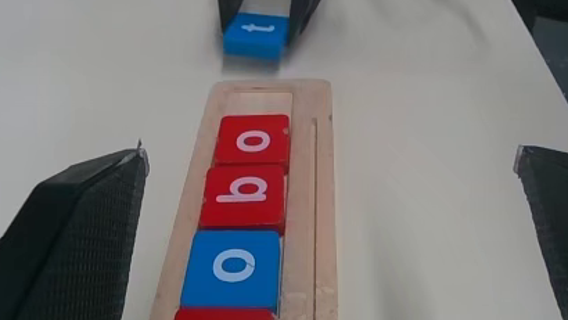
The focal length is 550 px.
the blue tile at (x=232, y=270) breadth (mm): 31
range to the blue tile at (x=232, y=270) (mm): 181
